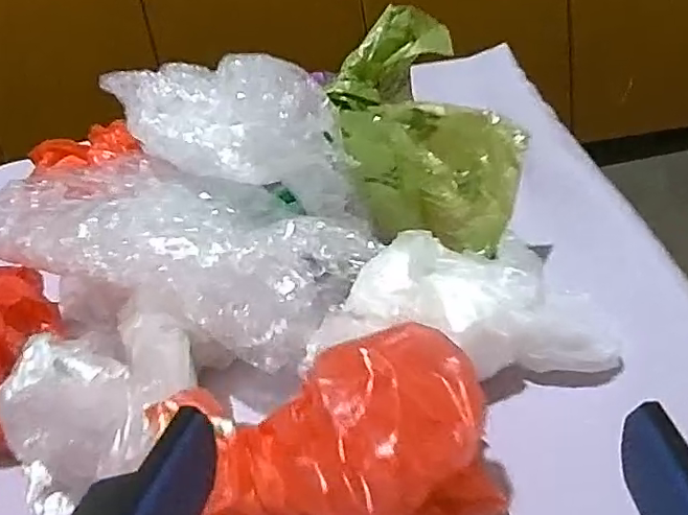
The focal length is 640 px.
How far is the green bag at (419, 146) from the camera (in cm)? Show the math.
Real size ≈ 5.8 cm
Edges: (357, 192), (471, 109)
Size in pixels = √((471 − 357)² + (192 − 109)²) = 141 px
Depth = focal length × real size / size in pixels = 640 × 5.8 / 141 = 26.3 cm
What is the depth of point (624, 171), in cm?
128.3
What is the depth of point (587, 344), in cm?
22.2
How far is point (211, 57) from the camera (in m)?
1.043
